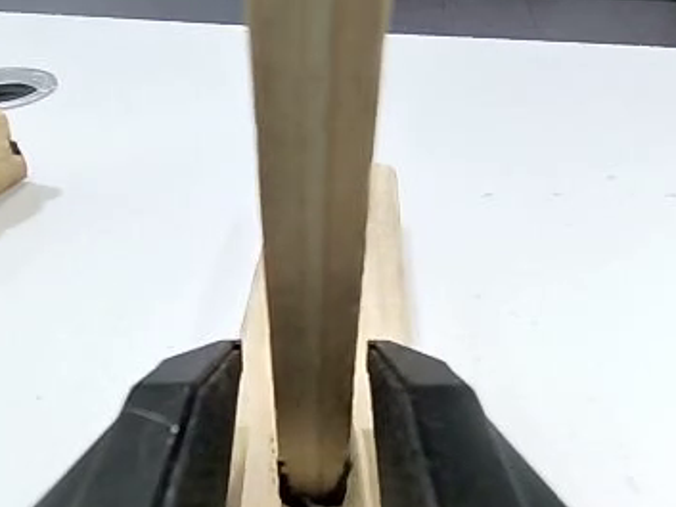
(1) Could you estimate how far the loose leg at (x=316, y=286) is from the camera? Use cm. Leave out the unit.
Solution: 7.6
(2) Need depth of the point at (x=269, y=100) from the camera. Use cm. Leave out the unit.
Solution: 6.5
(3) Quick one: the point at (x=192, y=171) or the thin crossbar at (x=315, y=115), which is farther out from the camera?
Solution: point at (x=192, y=171)
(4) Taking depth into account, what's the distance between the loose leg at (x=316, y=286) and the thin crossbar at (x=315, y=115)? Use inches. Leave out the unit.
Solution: 0.9
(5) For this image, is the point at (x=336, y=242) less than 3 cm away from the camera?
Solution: No.
